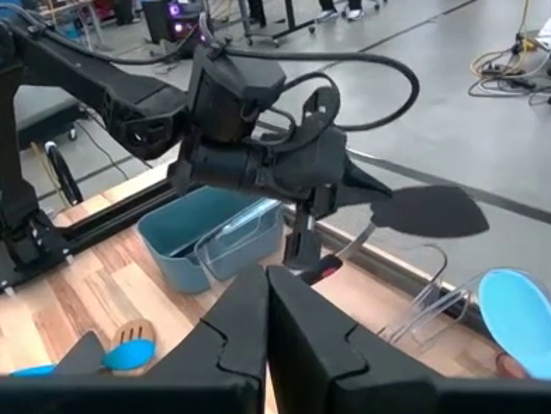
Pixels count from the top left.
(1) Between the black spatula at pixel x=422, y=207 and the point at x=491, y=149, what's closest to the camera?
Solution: black spatula at pixel x=422, y=207
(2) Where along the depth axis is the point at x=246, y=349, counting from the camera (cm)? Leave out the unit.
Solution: 6.5
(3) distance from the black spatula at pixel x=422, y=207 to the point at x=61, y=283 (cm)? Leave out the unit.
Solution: 55.8
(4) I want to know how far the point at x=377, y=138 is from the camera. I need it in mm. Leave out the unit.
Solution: 2858
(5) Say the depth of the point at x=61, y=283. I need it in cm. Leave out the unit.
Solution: 70.9
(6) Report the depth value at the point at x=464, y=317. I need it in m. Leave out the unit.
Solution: 0.541
